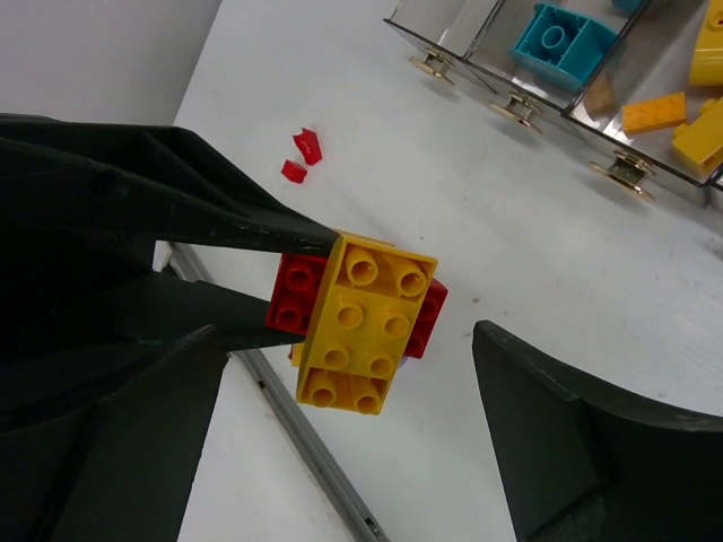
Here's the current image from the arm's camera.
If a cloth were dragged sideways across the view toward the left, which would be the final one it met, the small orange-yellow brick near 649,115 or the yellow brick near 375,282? The yellow brick.
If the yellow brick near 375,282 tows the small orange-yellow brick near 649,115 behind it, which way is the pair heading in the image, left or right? Left.
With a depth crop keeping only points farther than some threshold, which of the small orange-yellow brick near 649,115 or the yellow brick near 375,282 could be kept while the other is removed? The small orange-yellow brick.
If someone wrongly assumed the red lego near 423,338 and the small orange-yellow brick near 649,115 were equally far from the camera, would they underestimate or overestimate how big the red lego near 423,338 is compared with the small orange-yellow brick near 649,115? Overestimate.
